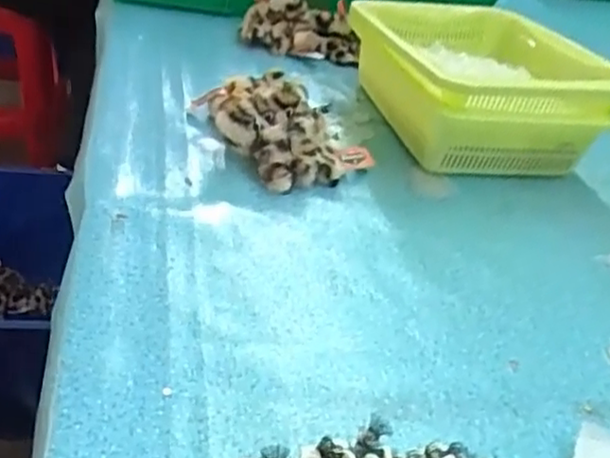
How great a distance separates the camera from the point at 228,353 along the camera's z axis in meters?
0.439

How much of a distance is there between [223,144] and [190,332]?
0.791ft

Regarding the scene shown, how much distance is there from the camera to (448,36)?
78.6 centimetres

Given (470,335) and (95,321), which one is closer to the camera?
(95,321)

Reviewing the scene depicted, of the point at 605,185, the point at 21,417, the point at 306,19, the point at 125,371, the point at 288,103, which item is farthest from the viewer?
the point at 21,417

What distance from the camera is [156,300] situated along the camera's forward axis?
1.513ft

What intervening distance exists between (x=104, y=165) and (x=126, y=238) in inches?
4.23

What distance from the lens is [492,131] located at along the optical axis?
631 millimetres

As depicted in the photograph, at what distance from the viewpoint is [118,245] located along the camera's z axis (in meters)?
0.496

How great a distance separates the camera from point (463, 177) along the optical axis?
668 millimetres

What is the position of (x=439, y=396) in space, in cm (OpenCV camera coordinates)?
(8.3, 10.6, 44.6)

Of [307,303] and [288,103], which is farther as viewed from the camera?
[288,103]

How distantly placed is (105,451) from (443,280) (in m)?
0.293

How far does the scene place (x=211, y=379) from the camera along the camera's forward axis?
0.418 meters

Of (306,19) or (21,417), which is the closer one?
(306,19)

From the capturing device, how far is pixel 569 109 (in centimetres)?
62.8

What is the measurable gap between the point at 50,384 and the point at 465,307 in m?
0.299

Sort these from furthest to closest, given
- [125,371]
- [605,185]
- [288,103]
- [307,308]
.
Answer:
[605,185] → [288,103] → [307,308] → [125,371]

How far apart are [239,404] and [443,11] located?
1.769ft

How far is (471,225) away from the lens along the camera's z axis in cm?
61.7

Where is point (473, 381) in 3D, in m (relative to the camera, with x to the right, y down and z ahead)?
(0.108, 0.099, 0.462)

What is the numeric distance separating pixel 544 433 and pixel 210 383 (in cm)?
20.3

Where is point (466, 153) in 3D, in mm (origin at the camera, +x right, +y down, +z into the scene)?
(144, -68, 649)
